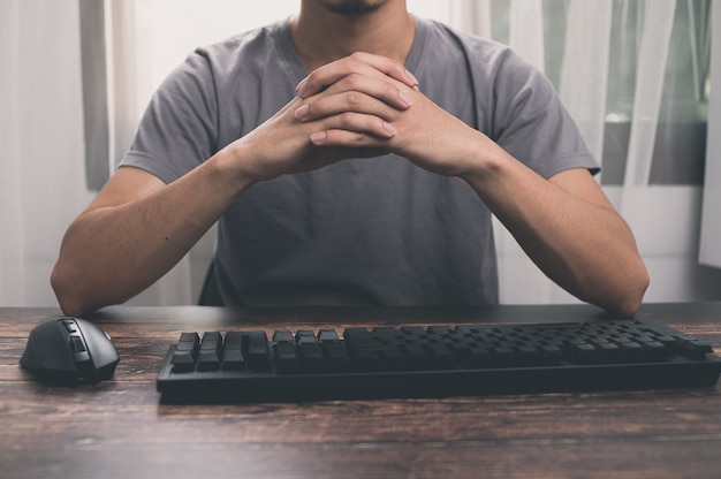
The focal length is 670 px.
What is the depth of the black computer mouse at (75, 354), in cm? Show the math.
Opposite edges: (19, 359), (119, 359)
Physical size ≈ 8.7 cm
Apparent size = 119 − 19 = 100 px
Depth = focal length × physical size / apparent size = 670 × 8.7 / 100 = 58.3 cm
